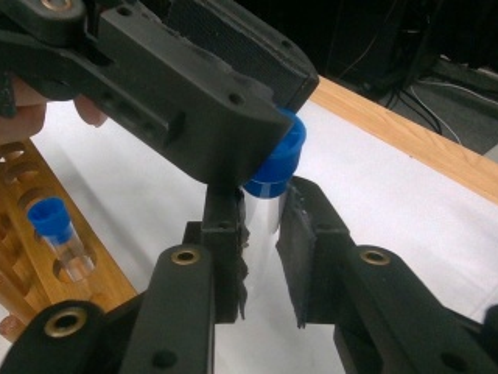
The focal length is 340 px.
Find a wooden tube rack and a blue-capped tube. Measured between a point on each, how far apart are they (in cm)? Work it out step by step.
Wooden tube rack: at (28, 284), depth ≈ 24.6 cm
Blue-capped tube: at (49, 218), depth ≈ 15.2 cm
Offset in the image plane ≈ 8.6 cm
Depth offset = 24.6 - 15.2 = 9.4 cm
Total distance = sqrt(offset in the image plane^2 + depth offset^2) = sqrt(8.6^2 + 9.4^2) = 12.7 cm
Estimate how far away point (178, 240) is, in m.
0.293
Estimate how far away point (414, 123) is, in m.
0.451
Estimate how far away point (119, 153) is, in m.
0.376
